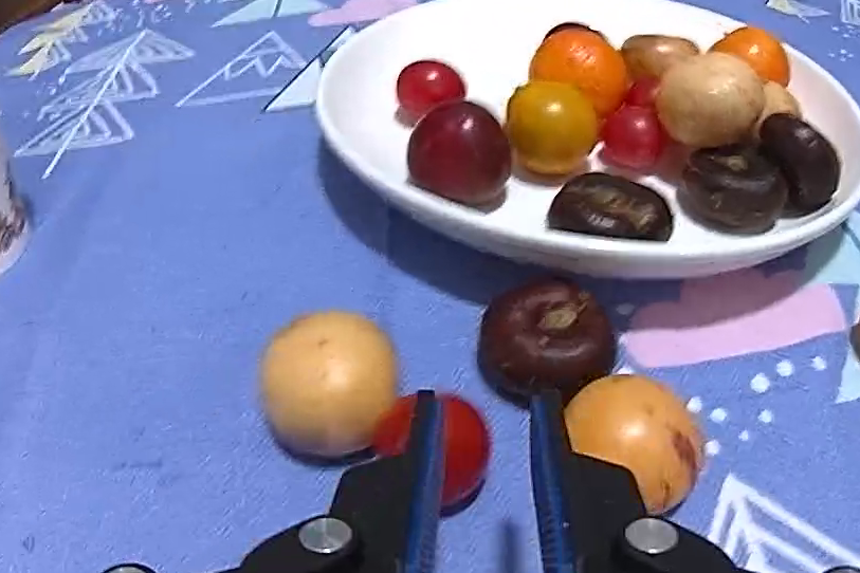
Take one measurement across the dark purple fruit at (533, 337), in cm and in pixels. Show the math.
Actual span ≈ 4.1 cm
Opposite edges: (479, 333), (616, 344)
Span in pixels = √((616 − 479)² + (344 − 333)²) = 137 px
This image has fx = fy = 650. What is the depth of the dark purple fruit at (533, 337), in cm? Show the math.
Distance from the camera = focal length × actual span / span in pixels = 650 × 4.1 / 137 = 19.5 cm
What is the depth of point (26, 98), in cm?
36.1
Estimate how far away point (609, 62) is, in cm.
27.3
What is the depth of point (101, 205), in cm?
26.9
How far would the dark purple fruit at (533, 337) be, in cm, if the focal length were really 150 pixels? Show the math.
Distance from the camera = focal length × actual span / span in pixels = 150 × 4.1 / 137 = 4.5 cm
